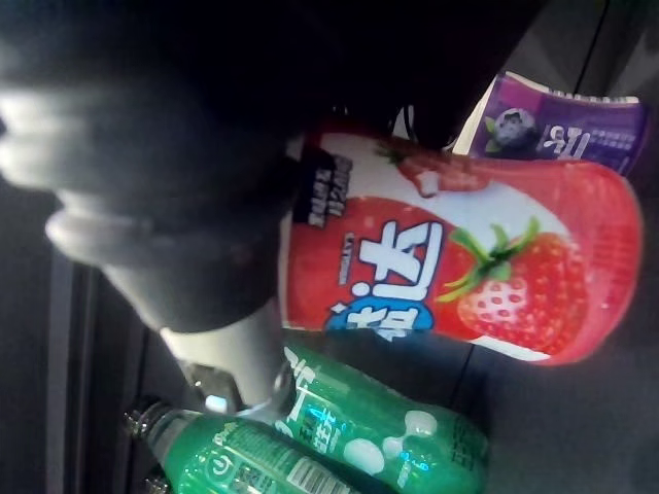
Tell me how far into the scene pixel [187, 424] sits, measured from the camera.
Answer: The camera is 205 mm from pixel [187, 424].
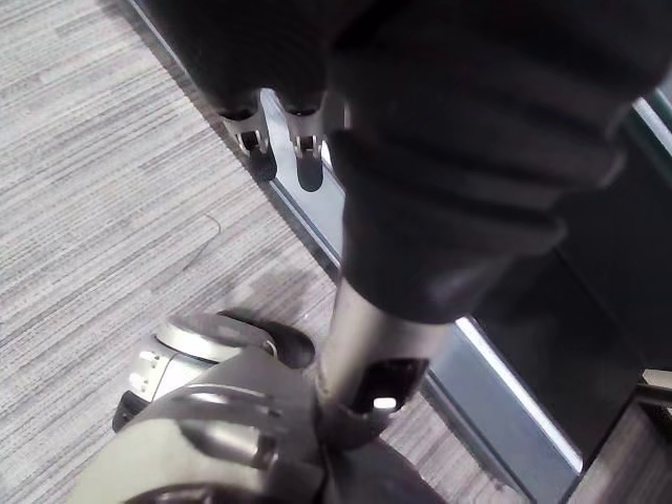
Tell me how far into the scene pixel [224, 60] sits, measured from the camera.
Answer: The camera is 91 mm from pixel [224, 60].
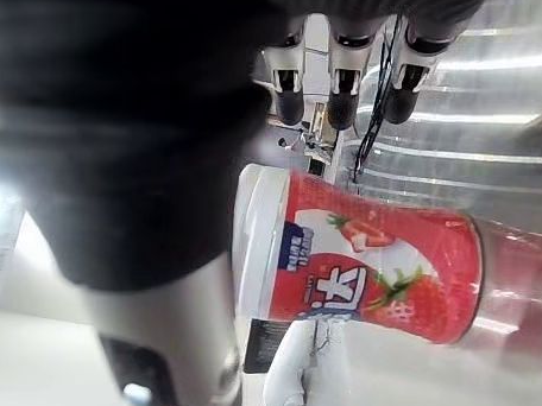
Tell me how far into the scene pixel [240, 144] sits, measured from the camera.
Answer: The camera is 63 mm from pixel [240, 144].
